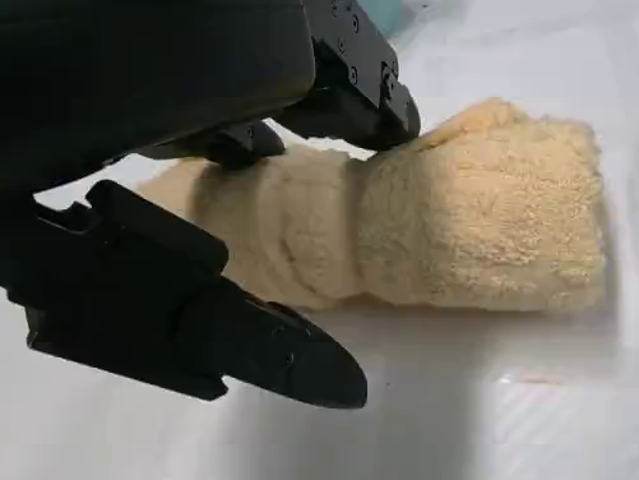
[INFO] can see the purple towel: No
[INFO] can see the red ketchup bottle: No
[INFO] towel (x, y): (470, 221)
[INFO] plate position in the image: Not in view
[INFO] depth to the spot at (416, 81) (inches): 10.9
